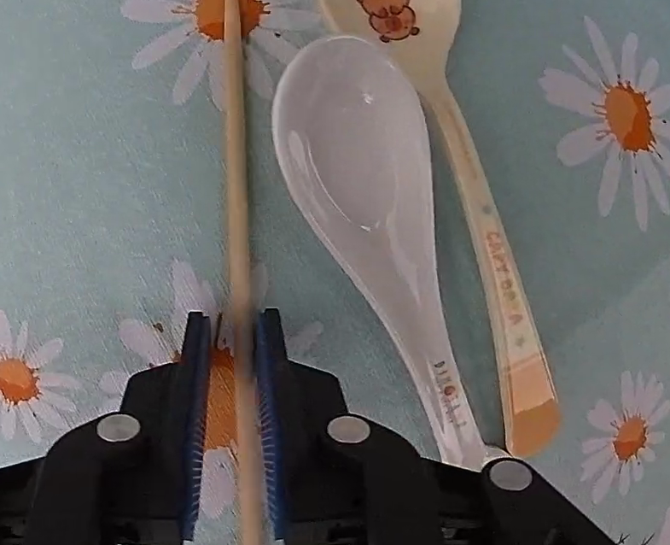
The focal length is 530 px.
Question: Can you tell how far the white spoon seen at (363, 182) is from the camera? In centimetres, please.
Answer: Around 11.9 centimetres.

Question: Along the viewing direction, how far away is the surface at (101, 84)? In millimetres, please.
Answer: The surface at (101, 84) sits about 125 millimetres away.

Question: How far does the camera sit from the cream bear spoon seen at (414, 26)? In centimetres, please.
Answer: Looks like 13.6 centimetres.

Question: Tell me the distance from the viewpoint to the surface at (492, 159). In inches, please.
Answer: Looks like 5.6 inches.

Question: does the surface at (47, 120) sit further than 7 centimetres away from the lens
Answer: Yes

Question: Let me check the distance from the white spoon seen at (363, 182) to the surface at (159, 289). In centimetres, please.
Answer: Roughly 5.7 centimetres.

